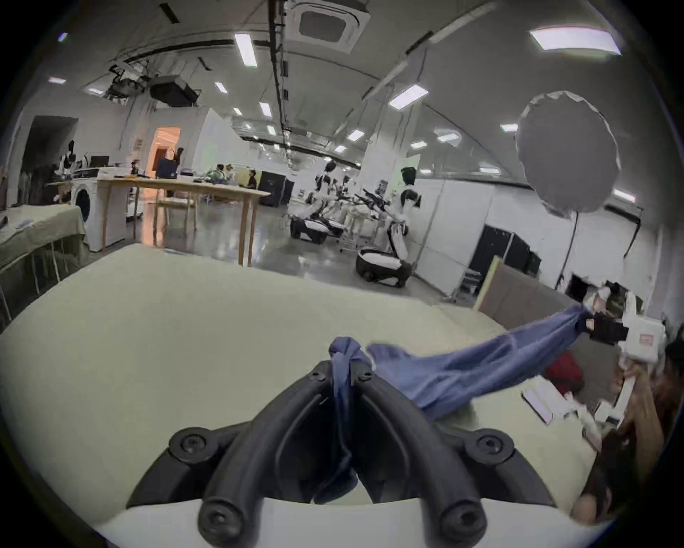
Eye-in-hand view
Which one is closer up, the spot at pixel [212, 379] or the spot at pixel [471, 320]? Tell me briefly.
Pretty sure it's the spot at pixel [212, 379].

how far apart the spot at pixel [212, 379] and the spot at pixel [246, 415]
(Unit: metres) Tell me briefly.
0.10 m or so.

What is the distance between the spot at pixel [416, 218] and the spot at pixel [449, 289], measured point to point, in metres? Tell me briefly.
It comes to 1.50 m.

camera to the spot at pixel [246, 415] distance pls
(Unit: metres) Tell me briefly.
Depth: 0.25 m.

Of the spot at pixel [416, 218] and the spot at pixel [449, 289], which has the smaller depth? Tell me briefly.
The spot at pixel [449, 289] is closest.

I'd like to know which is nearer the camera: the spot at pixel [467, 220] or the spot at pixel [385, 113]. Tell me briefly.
The spot at pixel [467, 220] is nearer.

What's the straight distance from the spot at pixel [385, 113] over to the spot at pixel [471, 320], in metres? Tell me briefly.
They're about 6.31 m apart.

